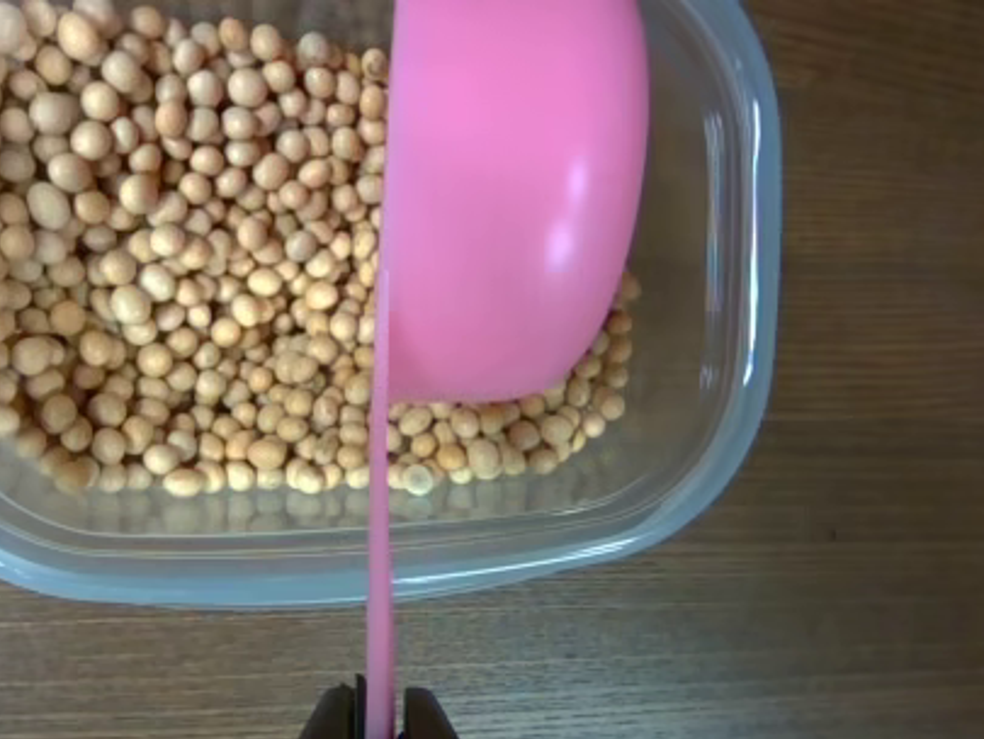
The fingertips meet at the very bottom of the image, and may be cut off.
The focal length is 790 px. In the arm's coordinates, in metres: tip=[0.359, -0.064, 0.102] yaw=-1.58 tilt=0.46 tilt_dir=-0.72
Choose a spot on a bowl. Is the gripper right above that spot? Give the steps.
Bowl: at (142, 548)
Spot straight below the gripper: (301, 613)
Offset right in the picture ≈ -0.027 m
Offset up in the picture ≈ 0.013 m
Picture right, in the arm's axes = (cos(yaw), sin(yaw)) = (cos(-1.58), sin(-1.58)) = (-0.009, -1.000)
Picture up, in the arm's axes = (-sin(yaw), cos(yaw)) = (1.000, -0.009)
Move = offset right × picture right + offset up × picture up = -0.027 × (-0.009, -1.000) + 0.013 × (1.000, -0.009) = (0.013, 0.027) m
Target = tip + move = (0.359, -0.064) + (0.013, 0.027) = (0.372, -0.037) m
Length of the move = √(0.013² + 0.027²) = 0.030 m
Lined up (within 0.02 m)? 0.030 ≥ 0.02, so no
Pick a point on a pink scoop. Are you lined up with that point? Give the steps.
Pink scoop: at (521, 71)
Spot straight below the gripper: (301, 613)
Offset right in the picture ≈ 0.022 m
Offset up in the picture ≈ 0.082 m
Picture right, in the arm's axes = (cos(yaw), sin(yaw)) = (cos(-1.58), sin(-1.58)) = (-0.009, -1.000)
Picture up, in the arm's axes = (-sin(yaw), cos(yaw)) = (1.000, -0.009)
Move = offset right × picture right + offset up × picture up = 0.022 × (-0.009, -1.000) + 0.082 × (1.000, -0.009) = (0.082, -0.023) m
Target = tip + move = (0.359, -0.064) + (0.082, -0.023) = (0.441, -0.087) m
Length of the move = √(0.082² + (-0.023)²) = 0.085 m
Lined up (within 0.02 m)? 0.085 ≥ 0.02, so no
